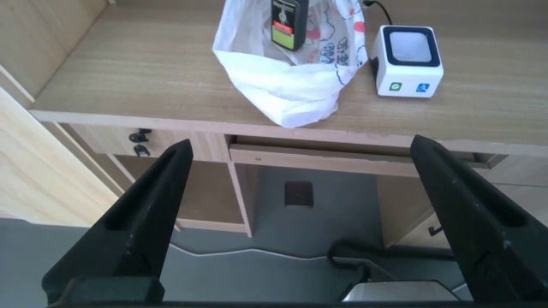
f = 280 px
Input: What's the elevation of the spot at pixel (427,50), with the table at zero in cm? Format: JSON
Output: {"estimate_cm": 6.3}
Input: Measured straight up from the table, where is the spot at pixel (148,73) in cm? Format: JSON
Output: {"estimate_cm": 0.0}
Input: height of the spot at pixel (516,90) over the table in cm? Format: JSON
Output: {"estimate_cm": 0.0}
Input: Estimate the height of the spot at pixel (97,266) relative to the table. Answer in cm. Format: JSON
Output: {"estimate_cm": 27.6}
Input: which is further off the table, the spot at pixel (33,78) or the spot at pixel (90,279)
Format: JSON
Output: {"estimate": "spot at pixel (90,279)"}
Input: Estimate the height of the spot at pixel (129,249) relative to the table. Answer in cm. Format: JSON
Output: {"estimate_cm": 27.2}
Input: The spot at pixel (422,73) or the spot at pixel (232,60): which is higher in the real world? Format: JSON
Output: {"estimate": "spot at pixel (232,60)"}
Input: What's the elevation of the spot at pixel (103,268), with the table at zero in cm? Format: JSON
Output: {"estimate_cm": 27.6}
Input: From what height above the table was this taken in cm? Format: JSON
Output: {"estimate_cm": 35.0}
